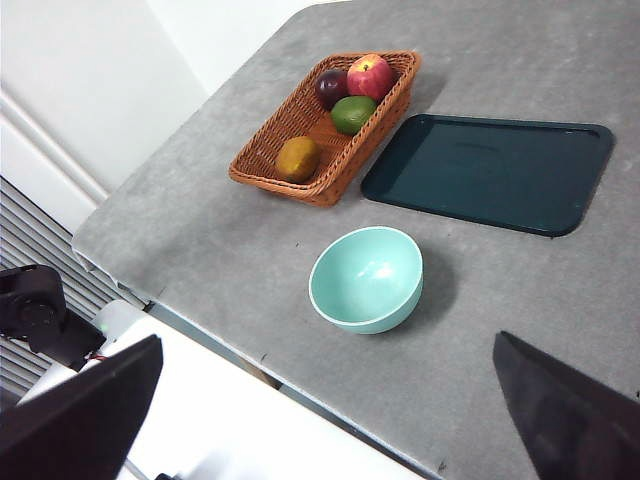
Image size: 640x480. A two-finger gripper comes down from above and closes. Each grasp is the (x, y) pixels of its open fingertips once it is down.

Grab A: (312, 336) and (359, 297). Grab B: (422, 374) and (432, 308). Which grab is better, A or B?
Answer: A

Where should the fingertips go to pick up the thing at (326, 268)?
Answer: [[304, 319], [358, 297]]

